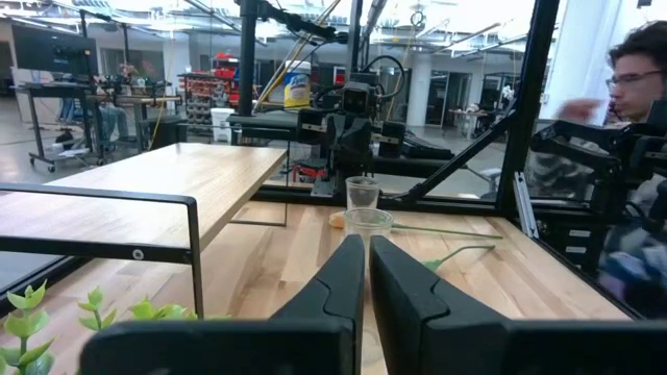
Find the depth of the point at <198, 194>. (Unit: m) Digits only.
0.359
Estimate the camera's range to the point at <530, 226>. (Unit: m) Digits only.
0.736
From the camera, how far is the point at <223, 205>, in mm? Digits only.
329
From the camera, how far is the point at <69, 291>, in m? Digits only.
0.415
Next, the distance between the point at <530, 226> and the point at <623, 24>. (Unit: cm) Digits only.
342.0
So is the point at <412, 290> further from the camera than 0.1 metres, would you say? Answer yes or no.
no
